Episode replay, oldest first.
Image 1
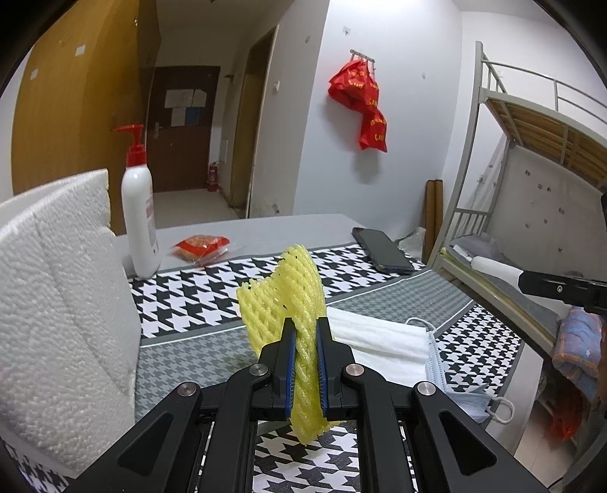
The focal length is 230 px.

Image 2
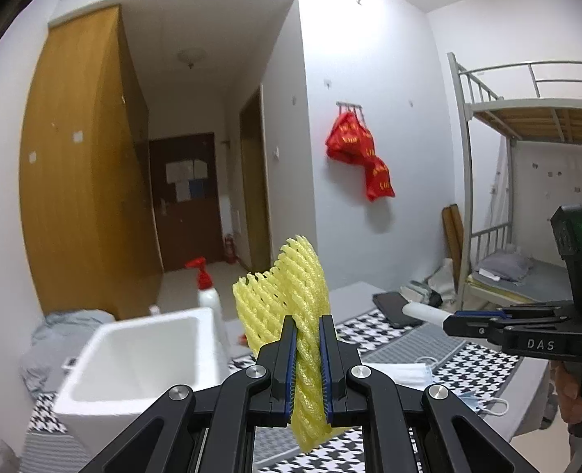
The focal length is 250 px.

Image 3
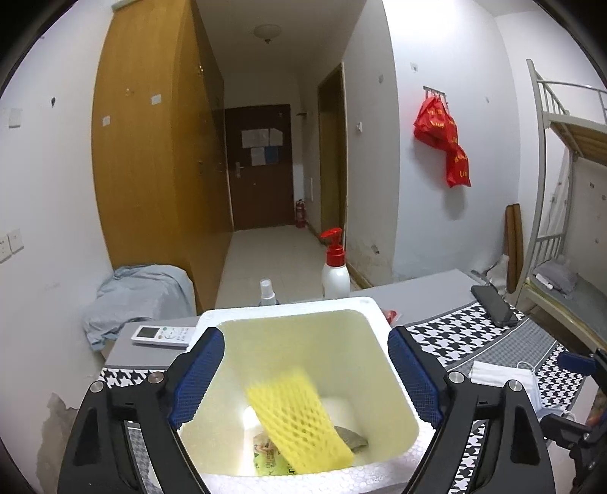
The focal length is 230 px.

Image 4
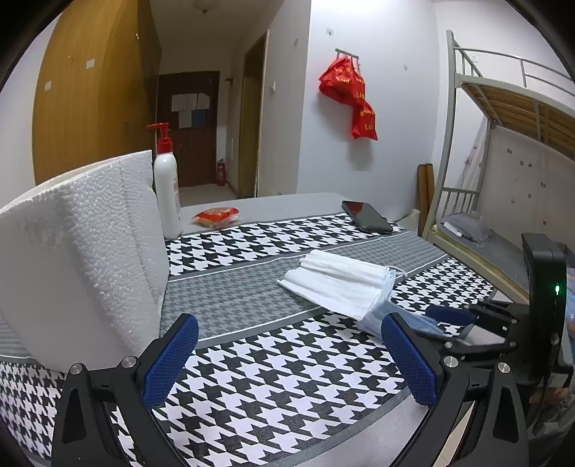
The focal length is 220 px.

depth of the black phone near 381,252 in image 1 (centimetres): 41.2
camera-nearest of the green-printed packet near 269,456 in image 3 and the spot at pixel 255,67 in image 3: green-printed packet near 269,456 in image 3
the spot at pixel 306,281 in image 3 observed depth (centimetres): 220.1
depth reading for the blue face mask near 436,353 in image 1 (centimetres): 22.9
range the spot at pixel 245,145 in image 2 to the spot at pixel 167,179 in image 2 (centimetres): 151.5
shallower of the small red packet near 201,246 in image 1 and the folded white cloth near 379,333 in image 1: folded white cloth
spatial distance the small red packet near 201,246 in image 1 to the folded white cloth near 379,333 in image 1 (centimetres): 26.5
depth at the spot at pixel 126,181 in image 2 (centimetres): 188.6
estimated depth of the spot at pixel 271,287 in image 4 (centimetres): 26.4
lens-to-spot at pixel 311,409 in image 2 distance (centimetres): 8.7
